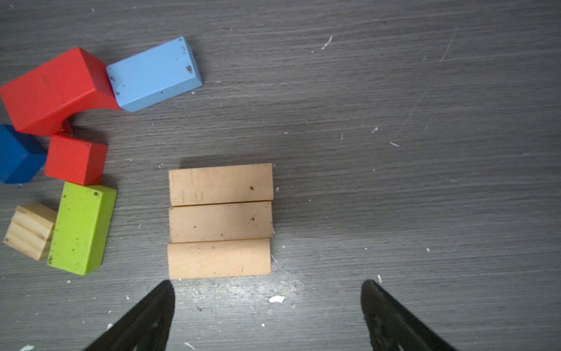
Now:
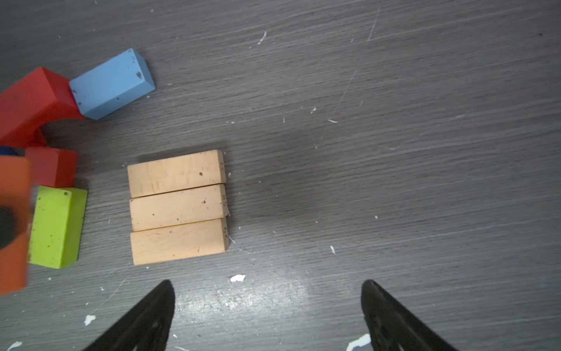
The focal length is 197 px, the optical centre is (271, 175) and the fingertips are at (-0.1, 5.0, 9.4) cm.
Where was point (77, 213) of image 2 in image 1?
[105, 215]
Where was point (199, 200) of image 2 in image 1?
[247, 216]
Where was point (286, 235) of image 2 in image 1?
[332, 260]
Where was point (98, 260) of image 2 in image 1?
[124, 267]
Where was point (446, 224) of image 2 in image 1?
[498, 264]
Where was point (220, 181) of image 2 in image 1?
[272, 197]
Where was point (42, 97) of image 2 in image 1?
[77, 84]
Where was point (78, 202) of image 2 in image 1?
[107, 203]
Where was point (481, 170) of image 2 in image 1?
[541, 213]
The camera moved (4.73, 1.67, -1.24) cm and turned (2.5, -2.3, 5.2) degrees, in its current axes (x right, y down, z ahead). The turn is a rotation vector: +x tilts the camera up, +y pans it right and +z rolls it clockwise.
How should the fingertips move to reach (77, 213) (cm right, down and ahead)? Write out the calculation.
Same point in image 1: (105, 215)
Lens distortion: small
Corrected for the turn = (105, 215) rotated by (-2.5, 2.3, -5.2) degrees = (121, 237)
Disparity in x = 121 - 77 = 44 px
Pixels from centre = 121 - 271 = -150 px
Depth = (focal length * move right - pixels from centre * move ahead) / disparity = (197 * 4.73 - (-150) * (-1.24)) / 44 = (931.81 - 186) / 44 = 745.81 / 44 = 17.0 cm
Right of the camera: about -16.8 cm
Down from the camera: about 3.1 cm
Offset = (right, down, depth) - fingertips = (-16.8, 3.1, 17.0) - (-0.1, 5.0, 9.4) = (-16.7, -1.9, 7.6) cm
Would the fingertips close on that exact spot? no
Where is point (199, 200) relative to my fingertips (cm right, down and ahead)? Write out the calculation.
Same point in image 1: (247, 216)
Lens distortion: small
Corrected for the turn = (247, 216) rotated by (-2.5, 2.3, -5.2) degrees = (259, 227)
Disparity in x = 259 - 199 = 60 px
Pixels from centre = 259 - 271 = -12 px
Depth = (focal length * move right - pixels from centre * move ahead) / disparity = (197 * 4.73 - (-12) * (-1.24)) / 60 = (931.81 - 14.88) / 60 = 916.93 / 60 = 15.3 cm
Right of the camera = (x - centre x) * depth / focal length = (199 - 271) * 15.3 / 197 = -5.6 cm
Down from the camera = (y - centre y) * depth / focal length = (200 - 175) * 15.3 / 197 = 1.9 cm
Offset = (right, down, depth) - fingertips = (-5.6, 1.9, 15.3) - (-0.1, 5.0, 9.4) = (-5.5, -3.1, 5.9) cm
Would the fingertips close on that exact spot? no
